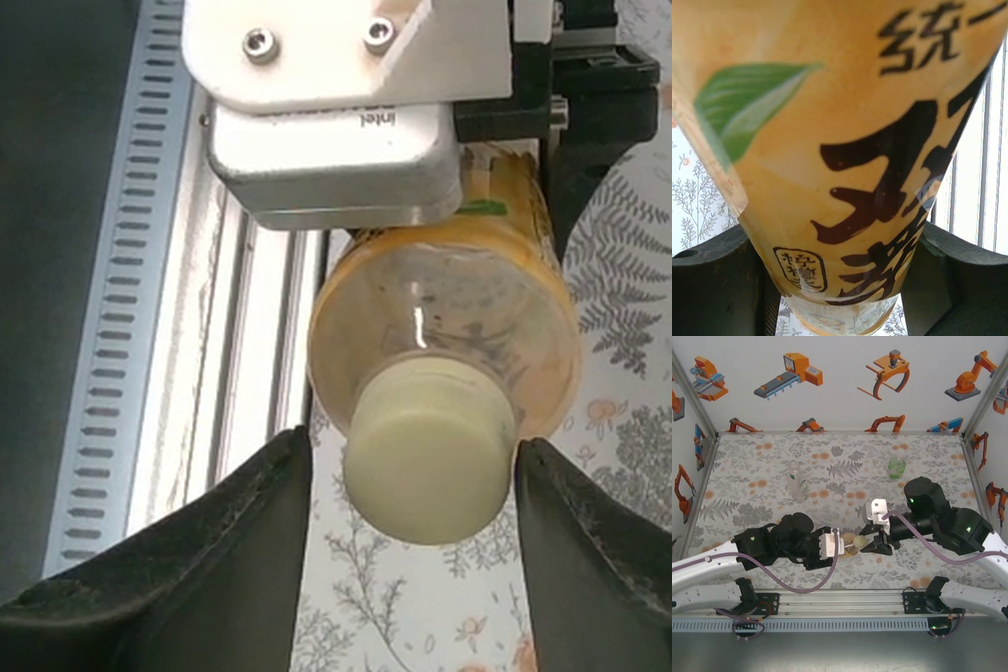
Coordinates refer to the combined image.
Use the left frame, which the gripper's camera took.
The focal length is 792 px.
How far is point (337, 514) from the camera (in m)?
0.432
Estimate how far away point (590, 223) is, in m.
0.480
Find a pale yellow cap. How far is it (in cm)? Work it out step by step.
Location: (424, 458)
Opposite edges: (414, 541), (444, 357)
Apparent size = sqrt((444 - 414)^2 + (541 - 357)^2) = 186 px
Actual size ≈ 3.3 cm
Depth = focal length * actual size / apparent size = 792 * 3.3 / 186 = 14.1 cm
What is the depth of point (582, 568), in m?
0.089
